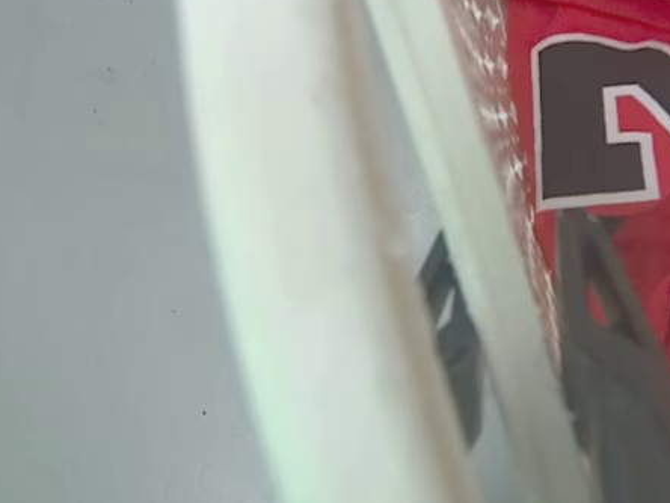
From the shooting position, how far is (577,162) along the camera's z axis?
0.624 feet

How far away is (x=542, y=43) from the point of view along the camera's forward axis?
0.197 m

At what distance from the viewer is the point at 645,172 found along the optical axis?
18.4cm

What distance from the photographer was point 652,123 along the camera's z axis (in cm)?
18.4

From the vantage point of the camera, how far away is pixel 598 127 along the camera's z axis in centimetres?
18.9

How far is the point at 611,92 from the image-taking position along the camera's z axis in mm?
188

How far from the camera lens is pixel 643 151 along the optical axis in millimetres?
185
